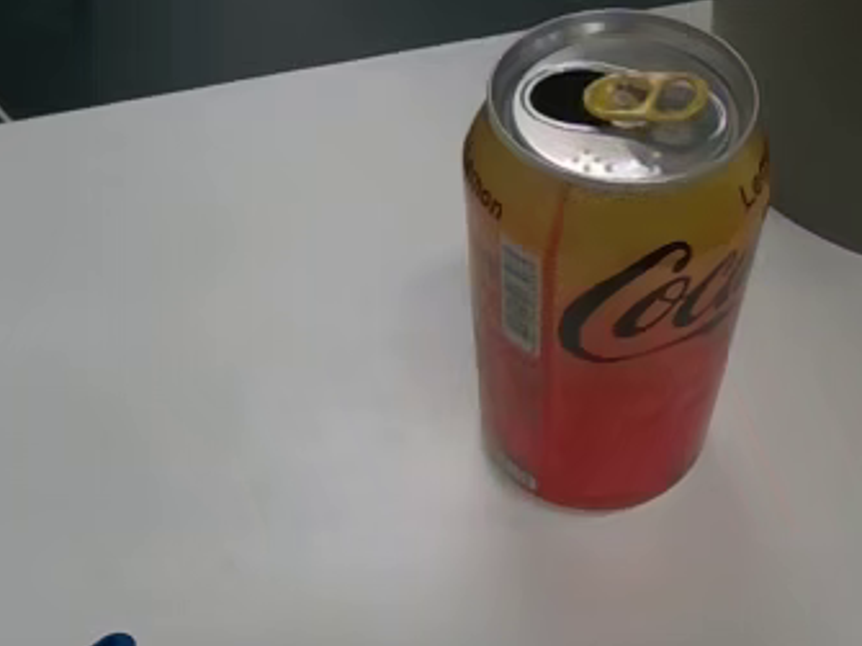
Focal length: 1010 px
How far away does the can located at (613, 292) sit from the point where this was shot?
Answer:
20.2 cm
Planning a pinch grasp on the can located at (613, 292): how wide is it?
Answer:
6.1 cm
